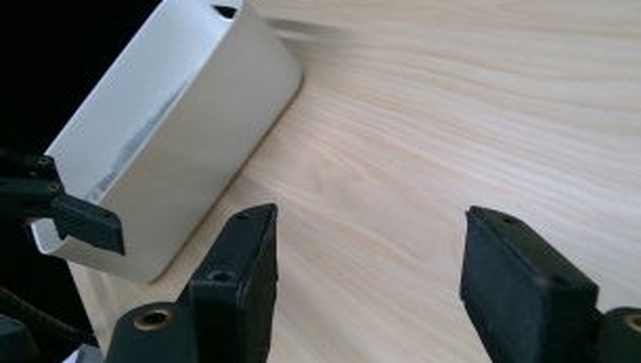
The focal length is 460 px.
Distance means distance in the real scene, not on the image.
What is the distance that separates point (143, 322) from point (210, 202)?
358mm

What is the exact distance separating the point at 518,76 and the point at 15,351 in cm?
30.9

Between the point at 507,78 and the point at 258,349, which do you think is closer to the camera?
the point at 258,349

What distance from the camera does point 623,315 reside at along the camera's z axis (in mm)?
67

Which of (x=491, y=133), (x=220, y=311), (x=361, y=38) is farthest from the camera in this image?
(x=361, y=38)

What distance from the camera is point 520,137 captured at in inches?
10.70

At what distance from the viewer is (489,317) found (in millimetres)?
86

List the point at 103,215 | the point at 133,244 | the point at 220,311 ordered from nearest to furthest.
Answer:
the point at 220,311, the point at 103,215, the point at 133,244

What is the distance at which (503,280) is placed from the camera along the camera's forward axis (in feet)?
0.264

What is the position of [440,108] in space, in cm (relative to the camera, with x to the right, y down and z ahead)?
(8.5, -5.1, 32.3)

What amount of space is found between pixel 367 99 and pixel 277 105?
0.093 m

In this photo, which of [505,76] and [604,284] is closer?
[604,284]

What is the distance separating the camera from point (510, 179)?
0.262m

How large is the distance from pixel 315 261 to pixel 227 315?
254 millimetres

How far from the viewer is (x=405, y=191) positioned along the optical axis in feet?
0.995

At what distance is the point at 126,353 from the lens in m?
0.059

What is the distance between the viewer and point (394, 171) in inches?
12.54

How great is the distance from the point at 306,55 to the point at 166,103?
191mm

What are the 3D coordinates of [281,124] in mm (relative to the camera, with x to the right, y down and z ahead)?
(-36, -52, 430)

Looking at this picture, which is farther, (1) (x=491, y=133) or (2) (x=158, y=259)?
(2) (x=158, y=259)

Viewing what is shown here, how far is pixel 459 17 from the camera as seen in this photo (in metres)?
0.358

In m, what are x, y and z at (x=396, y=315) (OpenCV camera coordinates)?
(0.044, 0.078, 0.260)

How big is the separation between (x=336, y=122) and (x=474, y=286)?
29.9cm
